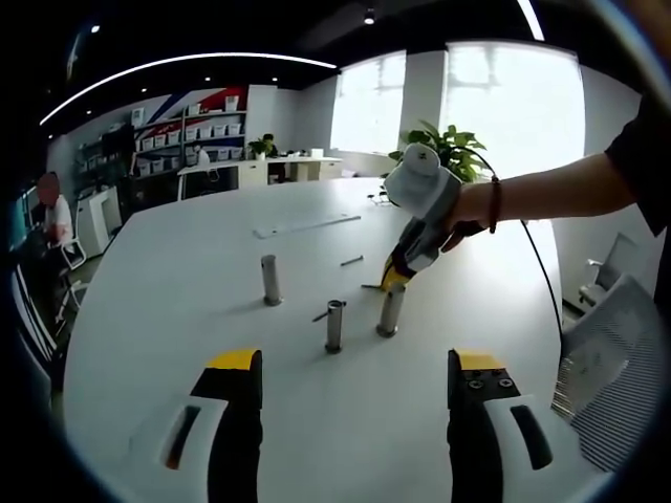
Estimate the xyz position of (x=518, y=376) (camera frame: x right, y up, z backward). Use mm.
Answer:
(202, -146, -179)

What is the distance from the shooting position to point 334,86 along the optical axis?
3.51m

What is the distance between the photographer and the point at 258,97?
3942 millimetres

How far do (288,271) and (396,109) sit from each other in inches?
132.57

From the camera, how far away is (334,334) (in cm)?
20.9

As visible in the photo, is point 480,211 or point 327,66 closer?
point 480,211

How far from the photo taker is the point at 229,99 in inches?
137.74

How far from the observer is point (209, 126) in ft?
11.70

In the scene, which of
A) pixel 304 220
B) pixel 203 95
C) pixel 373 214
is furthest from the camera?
pixel 203 95

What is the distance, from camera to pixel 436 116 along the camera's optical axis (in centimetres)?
221.5

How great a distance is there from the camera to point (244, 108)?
3.91 meters

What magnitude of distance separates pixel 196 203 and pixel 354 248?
667 millimetres

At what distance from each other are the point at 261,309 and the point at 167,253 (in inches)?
11.84

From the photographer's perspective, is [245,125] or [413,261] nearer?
[413,261]

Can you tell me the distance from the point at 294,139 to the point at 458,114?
4.19 m

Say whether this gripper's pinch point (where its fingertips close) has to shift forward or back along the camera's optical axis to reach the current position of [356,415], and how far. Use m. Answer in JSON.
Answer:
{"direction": "forward", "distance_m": 0.041}

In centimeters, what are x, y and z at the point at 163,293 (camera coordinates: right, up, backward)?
(-29.2, -6.0, -25.2)

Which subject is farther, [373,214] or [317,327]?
[373,214]

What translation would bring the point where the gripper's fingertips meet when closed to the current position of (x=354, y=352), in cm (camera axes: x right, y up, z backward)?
(0.2, -4.6, -10.7)

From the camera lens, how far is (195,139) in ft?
11.22

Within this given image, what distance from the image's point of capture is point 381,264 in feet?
1.31

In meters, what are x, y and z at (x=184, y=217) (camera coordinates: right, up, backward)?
(-0.524, 0.120, -0.552)

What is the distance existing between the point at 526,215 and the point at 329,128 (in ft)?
15.03

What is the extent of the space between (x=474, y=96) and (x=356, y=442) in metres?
2.97

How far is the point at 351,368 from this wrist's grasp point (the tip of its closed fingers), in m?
0.10

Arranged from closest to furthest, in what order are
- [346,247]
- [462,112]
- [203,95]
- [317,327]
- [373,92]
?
[317,327] < [346,247] < [462,112] < [373,92] < [203,95]

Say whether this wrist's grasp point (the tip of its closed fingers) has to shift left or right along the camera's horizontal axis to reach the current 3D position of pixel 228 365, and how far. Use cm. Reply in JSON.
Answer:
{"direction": "left", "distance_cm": 5.9}
